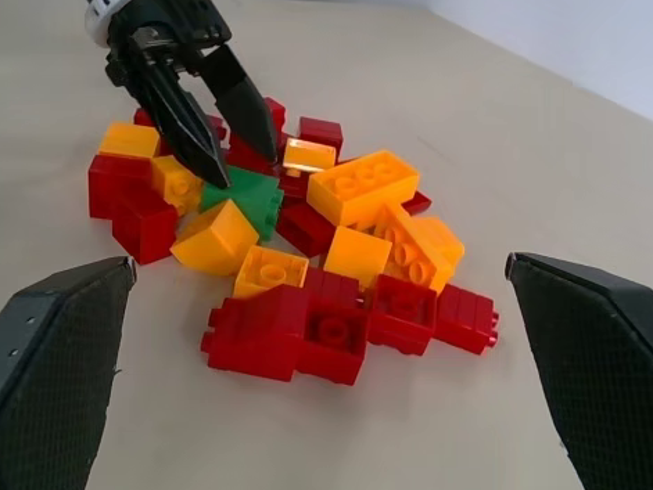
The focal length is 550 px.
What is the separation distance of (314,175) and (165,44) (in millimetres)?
104

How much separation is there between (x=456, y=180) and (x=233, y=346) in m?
0.264

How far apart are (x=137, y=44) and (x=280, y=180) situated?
4.31 inches

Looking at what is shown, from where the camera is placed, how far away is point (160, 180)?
29.2cm

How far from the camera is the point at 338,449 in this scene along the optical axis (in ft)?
0.711

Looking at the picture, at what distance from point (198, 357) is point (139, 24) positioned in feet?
0.536

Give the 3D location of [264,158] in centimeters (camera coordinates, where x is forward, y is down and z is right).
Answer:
(31.9, -5.1, -3.7)

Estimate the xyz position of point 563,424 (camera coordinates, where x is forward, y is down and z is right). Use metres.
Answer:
(0.086, 0.028, 0.036)

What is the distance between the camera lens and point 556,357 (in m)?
0.088

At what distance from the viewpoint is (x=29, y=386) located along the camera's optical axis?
0.202 feet

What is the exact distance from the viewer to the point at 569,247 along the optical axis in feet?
1.258

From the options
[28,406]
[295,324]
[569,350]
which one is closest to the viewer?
[28,406]

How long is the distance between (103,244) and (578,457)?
25.1cm

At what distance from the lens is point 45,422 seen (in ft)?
0.212

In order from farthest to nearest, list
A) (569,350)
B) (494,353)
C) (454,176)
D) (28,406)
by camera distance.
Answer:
(454,176) > (494,353) > (569,350) > (28,406)

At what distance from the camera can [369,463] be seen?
0.706 feet

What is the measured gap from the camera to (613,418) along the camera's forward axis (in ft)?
0.241

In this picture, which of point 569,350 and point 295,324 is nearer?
point 569,350

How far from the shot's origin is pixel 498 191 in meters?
0.431

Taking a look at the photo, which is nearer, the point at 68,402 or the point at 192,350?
the point at 68,402

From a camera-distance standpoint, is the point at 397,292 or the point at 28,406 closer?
the point at 28,406

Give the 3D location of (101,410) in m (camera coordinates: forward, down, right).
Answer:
(0.084, 0.026, -0.035)
